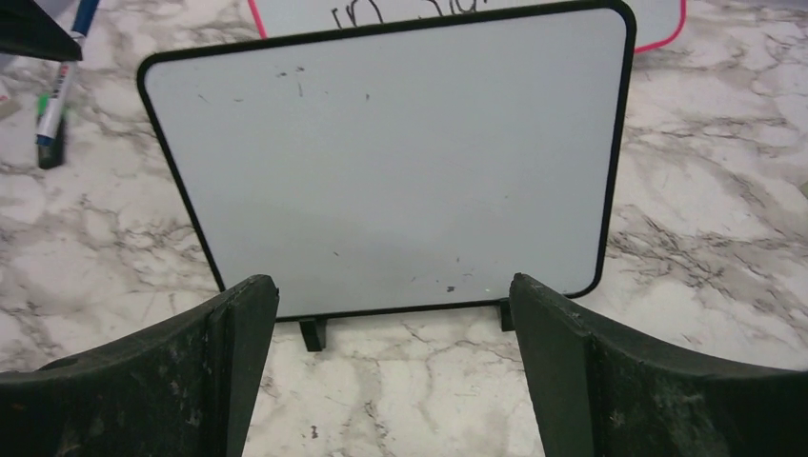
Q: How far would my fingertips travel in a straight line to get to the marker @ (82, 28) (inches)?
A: Looks like 14.8 inches.
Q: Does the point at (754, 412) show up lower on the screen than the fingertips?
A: Yep.
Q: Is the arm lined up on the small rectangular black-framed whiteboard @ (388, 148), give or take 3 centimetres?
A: nope
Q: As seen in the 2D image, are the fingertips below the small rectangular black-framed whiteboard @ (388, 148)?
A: Yep.
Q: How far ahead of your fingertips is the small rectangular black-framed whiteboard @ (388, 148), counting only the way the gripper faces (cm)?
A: Around 13.3 centimetres to go.
